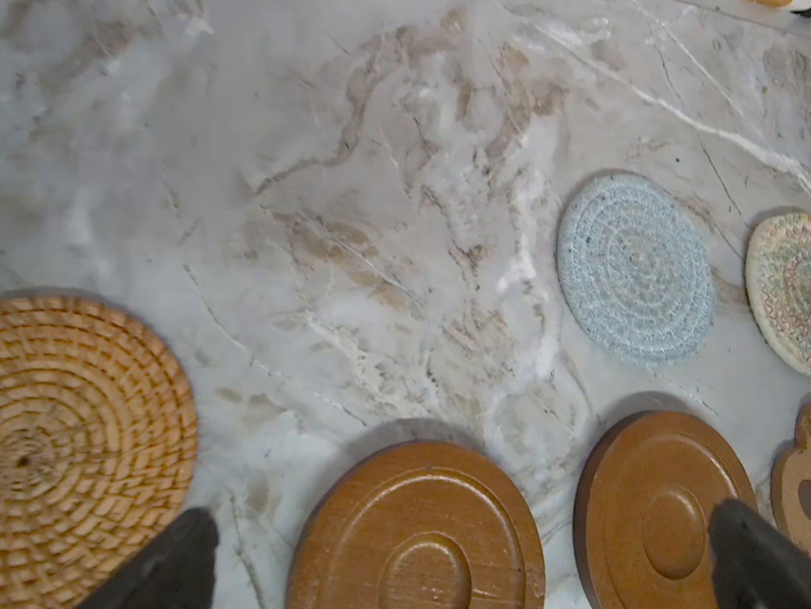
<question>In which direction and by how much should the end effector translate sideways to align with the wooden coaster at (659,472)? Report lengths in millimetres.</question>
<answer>106 mm to the right</answer>
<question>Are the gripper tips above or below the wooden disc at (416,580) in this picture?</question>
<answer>above</answer>
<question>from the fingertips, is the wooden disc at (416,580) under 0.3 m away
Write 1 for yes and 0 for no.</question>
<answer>1</answer>
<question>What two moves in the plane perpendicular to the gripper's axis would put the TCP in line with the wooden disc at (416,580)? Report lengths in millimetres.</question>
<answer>17 mm to the left / 124 mm down</answer>
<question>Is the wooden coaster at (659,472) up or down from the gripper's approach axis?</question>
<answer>down</answer>
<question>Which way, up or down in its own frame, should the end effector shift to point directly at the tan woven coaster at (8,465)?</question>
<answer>down</answer>
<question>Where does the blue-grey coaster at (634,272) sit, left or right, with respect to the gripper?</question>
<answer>right</answer>
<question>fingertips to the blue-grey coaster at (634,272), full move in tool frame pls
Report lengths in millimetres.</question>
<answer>104 mm to the right / 51 mm down / 189 mm forward</answer>
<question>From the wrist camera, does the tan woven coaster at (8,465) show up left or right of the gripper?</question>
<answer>left</answer>
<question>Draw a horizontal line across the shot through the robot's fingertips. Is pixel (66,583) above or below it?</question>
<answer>below</answer>
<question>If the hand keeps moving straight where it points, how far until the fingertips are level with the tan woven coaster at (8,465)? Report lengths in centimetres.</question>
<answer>approximately 6.7 cm</answer>
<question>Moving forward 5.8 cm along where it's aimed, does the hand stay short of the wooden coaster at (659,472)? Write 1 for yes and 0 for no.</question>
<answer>1</answer>
